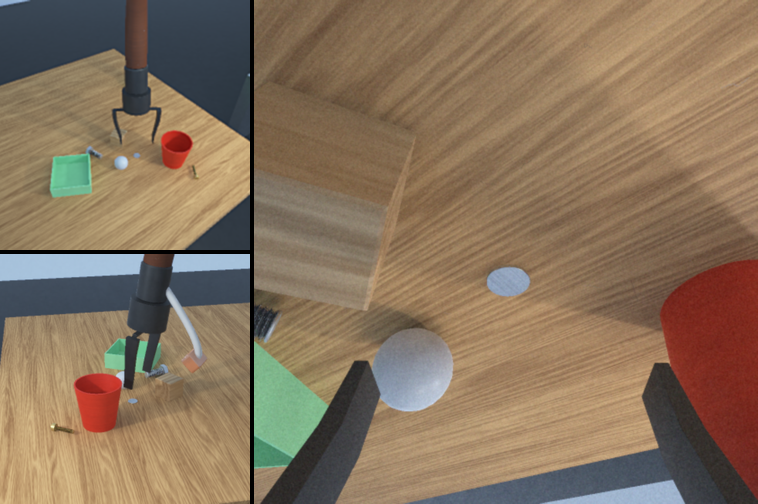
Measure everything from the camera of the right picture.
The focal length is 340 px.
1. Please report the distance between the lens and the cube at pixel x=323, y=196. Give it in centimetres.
7.6
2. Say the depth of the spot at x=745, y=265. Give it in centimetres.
15.1
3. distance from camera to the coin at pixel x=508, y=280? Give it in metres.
0.157
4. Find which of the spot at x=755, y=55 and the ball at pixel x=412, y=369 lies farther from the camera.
ball at pixel x=412, y=369
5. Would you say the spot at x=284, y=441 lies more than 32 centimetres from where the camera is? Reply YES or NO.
NO
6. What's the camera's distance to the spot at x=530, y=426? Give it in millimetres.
284
